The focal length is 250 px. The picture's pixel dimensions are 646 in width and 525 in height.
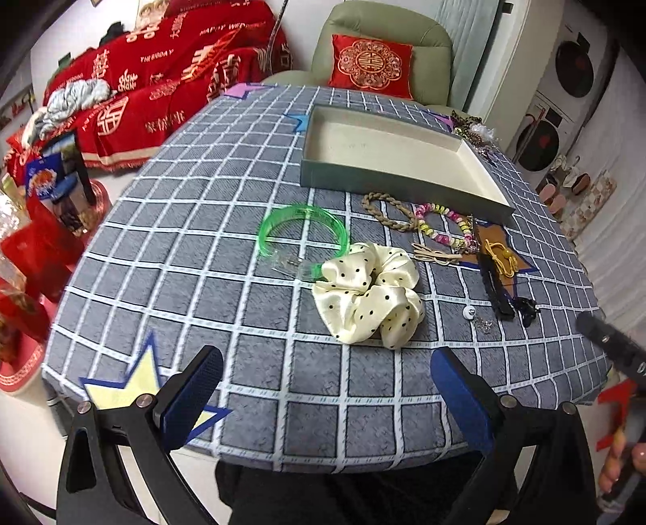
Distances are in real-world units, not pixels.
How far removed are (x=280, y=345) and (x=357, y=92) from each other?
2.207 ft

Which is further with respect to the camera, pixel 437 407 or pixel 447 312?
pixel 447 312

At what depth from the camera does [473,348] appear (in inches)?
7.09

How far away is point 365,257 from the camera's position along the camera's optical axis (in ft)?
0.565

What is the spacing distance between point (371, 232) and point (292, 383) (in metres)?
0.154

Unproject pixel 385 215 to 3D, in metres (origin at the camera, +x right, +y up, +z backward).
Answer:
(0.062, 0.064, -0.250)

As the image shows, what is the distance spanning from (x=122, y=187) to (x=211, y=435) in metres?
1.520

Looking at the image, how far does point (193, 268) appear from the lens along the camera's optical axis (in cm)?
18.7

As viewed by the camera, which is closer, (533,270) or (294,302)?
(294,302)

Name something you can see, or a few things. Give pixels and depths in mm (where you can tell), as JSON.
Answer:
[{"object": "shallow green tray", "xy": [388, 178], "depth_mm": 243}, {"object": "braided brown bracelet", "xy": [388, 210]}, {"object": "long black hair clip", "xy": [497, 291], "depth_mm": 213}, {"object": "cream polka-dot scrunchie", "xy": [368, 299], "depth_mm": 147}, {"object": "green bangle", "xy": [303, 226]}, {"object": "pink-and-yellow beaded bracelet", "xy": [444, 226]}]

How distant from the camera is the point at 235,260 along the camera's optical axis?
0.647ft

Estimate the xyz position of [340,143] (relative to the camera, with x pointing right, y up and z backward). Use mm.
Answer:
(20, 190, -322)

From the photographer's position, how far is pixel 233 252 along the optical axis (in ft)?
0.661

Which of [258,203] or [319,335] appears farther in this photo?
[258,203]

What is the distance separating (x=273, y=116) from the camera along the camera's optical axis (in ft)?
1.207

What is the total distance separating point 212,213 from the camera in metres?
0.223

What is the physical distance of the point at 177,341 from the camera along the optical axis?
15.2cm

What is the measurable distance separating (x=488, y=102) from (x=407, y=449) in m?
1.552
